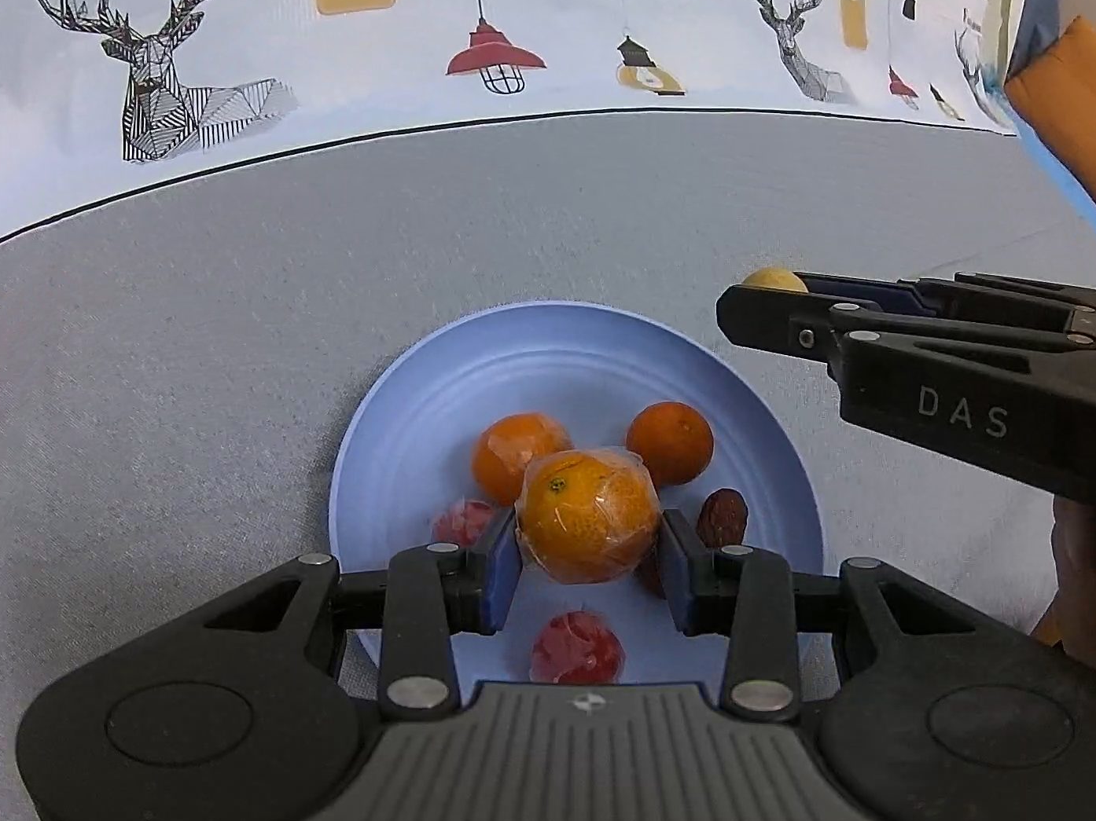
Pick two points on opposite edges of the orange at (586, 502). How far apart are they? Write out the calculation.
Real size ≈ 3.4 cm
Opposite edges: (583, 451), (593, 582)
Size in the image = sqrt((593 - 583)^2 + (582 - 451)^2) = 131 px
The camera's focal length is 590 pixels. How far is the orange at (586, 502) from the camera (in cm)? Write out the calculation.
Distance from the camera = focal length * real size / size in the image = 590 * 3.4 / 131 = 15.3 cm
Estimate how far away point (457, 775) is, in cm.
4.7
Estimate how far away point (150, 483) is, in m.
0.185
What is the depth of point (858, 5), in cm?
60.9
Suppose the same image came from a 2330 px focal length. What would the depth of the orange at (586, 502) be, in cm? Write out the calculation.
Distance from the camera = focal length * real size / size in the image = 2330 * 3.4 / 131 = 60.5 cm
